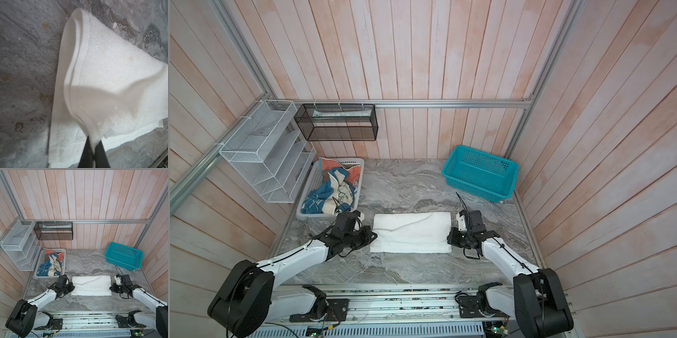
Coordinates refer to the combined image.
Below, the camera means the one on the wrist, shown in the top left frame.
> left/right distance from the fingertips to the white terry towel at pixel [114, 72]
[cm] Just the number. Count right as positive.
3.4
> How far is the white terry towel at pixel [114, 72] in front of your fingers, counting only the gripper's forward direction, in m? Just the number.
0.074
